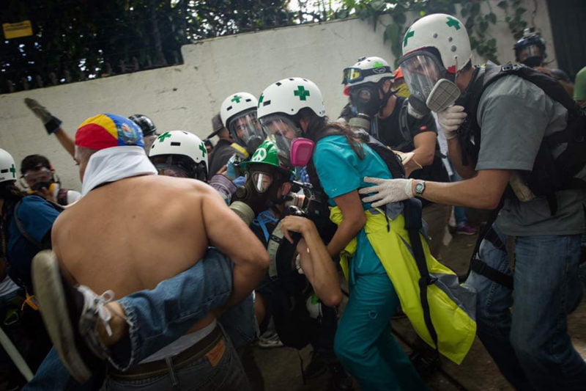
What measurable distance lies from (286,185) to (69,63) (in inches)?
226

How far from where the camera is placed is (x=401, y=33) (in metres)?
7.01

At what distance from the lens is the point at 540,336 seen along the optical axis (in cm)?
212

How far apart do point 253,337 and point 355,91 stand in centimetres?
266

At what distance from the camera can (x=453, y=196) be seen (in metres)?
2.21

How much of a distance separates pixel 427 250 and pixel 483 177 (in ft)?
2.28

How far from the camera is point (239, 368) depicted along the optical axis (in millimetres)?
2062

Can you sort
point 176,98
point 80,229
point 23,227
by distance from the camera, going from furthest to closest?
point 176,98
point 23,227
point 80,229

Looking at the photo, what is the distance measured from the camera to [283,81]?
111 inches

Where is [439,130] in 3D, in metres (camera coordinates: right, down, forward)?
(1.43, -0.63, 4.17)

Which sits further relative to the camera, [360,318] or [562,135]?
[360,318]

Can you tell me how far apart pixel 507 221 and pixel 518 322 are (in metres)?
0.53

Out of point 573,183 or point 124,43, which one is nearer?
point 573,183

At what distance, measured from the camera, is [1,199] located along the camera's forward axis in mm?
3527

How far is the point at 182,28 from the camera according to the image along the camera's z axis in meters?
7.23

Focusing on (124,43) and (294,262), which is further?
(124,43)

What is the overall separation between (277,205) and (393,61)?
5042 mm

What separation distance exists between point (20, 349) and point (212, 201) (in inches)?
110

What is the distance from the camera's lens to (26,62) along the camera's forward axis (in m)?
6.88

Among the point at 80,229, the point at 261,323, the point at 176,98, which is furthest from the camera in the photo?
the point at 176,98

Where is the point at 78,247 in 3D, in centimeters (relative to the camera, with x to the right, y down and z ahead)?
(-91, 22, 181)

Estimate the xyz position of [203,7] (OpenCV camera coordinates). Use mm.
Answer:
(-1601, -3346, 7609)

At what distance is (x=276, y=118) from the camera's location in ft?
8.95
